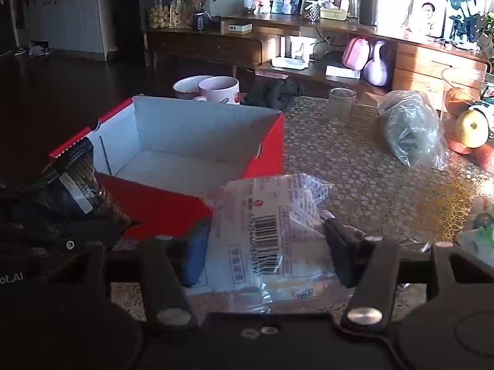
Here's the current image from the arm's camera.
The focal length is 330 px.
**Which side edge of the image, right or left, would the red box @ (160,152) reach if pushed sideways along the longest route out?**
Right

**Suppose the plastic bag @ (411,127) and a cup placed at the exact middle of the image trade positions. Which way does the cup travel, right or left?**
Right

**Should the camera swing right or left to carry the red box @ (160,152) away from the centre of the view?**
Right

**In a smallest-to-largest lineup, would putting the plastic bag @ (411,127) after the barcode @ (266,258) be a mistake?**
No

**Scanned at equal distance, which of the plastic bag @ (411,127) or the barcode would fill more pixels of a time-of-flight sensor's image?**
The plastic bag

